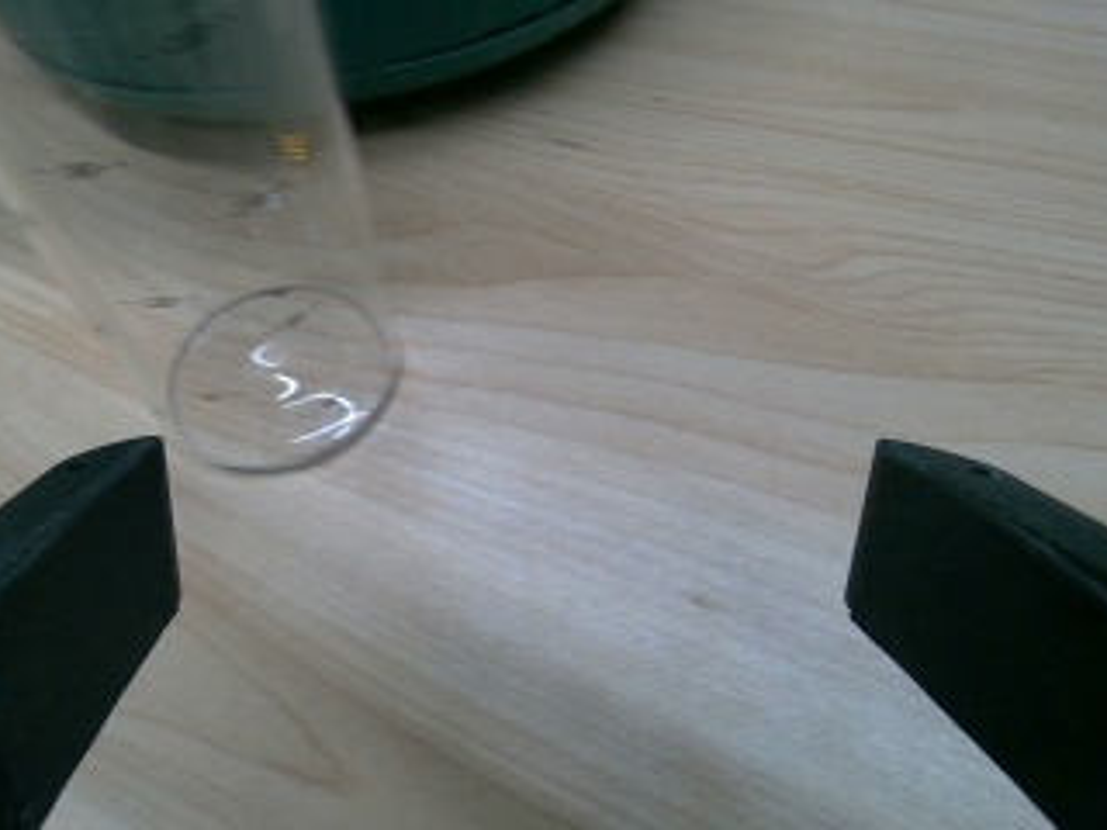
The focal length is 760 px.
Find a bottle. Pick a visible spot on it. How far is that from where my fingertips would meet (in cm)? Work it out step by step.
Where the fingertips would meet: at (504, 458), depth ≈ 11.2 cm
Bottle: at (212, 243), depth ≈ 20.4 cm
Ahead = object depth - fingertip depth = 20.4 - 11.2 = 9.2 cm
Right of the fingertips ≈ -7.2 cm
Down from the fingertips ≈ -5.3 cm
Straight-line distance = sqrt(ahead^2 + right^2 + down^2) = sqrt(9.2^2 + (-7.2)^2 + (-5.3)^2) = 12.8 cm
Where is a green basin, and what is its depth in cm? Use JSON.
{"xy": [403, 46], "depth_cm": 19.4}
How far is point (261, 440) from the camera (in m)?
0.168
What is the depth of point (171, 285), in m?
0.199
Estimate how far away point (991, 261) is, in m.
0.181
